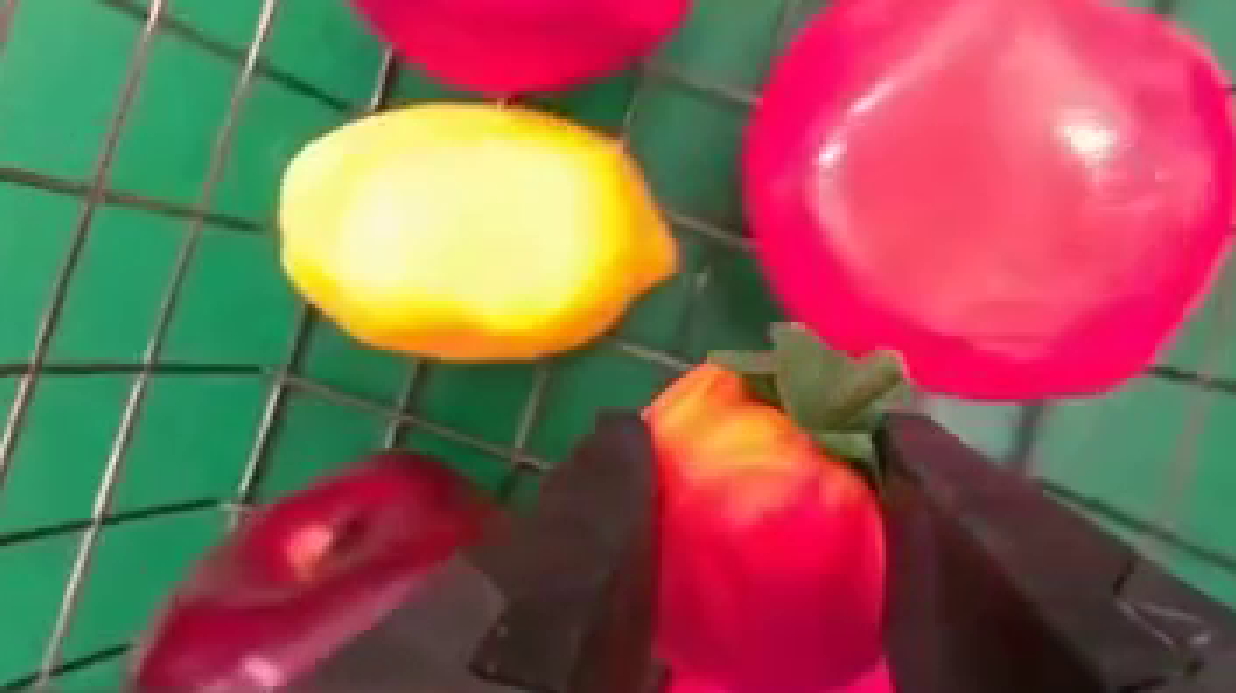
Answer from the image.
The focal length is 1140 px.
> A point further along the ray from the small red fruit seen at (765, 540) past the dark-red apple lies on which side of the dark-red apple, right or left?
Left
> In a depth image where larger numbers mean farther from the camera, which would have the larger value, the small red fruit seen at (765, 540) or the lemon?
The lemon
> If a radar at the camera scanned the scene, which of the lemon or the small red fruit seen at (765, 540) would give the shorter echo delay?
The small red fruit
> If the lemon were packed so it is in the same image column as the small red fruit seen at (765, 540), would that mean pushing it left?
No
> Which side of the dark-red apple would you tap to send it toward the middle of the picture, right or left?
Left
> Treated as a south-up map, would the small red fruit seen at (765, 540) lie to the north of the lemon?
Yes
